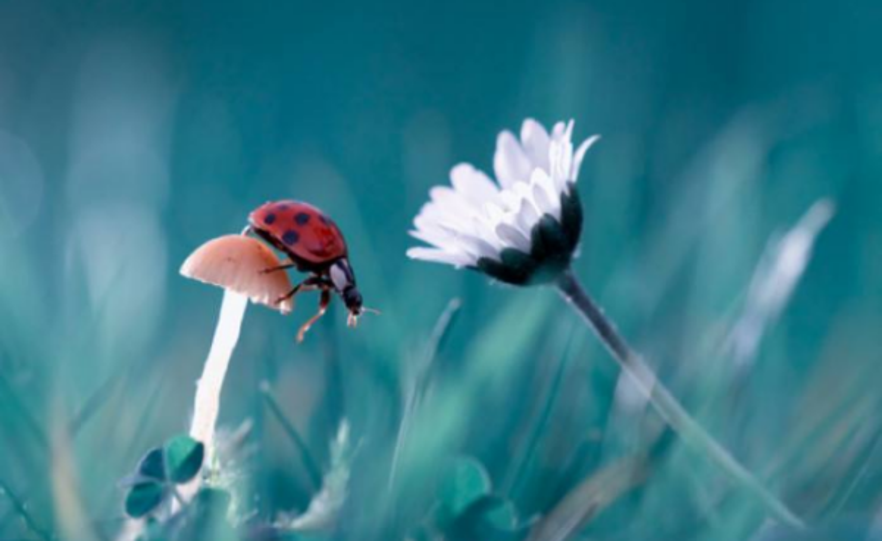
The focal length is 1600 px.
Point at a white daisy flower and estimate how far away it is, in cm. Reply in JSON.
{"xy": [509, 209], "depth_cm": 10.8}
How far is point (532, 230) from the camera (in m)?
0.10
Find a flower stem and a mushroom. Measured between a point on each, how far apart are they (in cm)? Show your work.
Flower stem: pixel (666, 399), depth ~ 9.2 cm
Mushroom: pixel (240, 288), depth ~ 9.8 cm
Gap across the image ~ 2.6 cm
Depth gap = 9.8 - 9.2 = 0.6 cm
Distance = sqrt(gap across the image**2 + depth gap**2) = sqrt(2.6**2 + 0.6**2) = 2.7 cm
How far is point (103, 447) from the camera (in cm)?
10.7
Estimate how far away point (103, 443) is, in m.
0.11
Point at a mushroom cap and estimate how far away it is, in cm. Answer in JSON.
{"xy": [241, 269], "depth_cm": 9.8}
